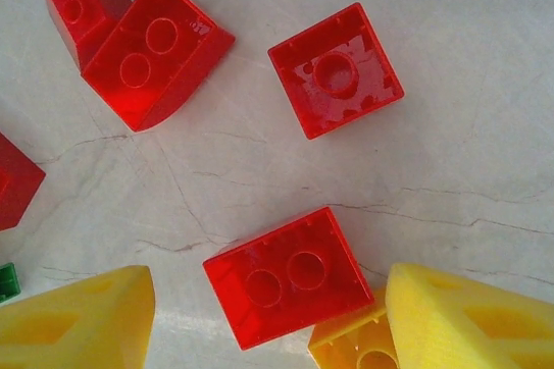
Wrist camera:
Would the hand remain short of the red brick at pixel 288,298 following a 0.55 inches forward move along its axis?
Yes
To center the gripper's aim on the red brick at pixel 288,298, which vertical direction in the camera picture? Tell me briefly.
Needs to go down.
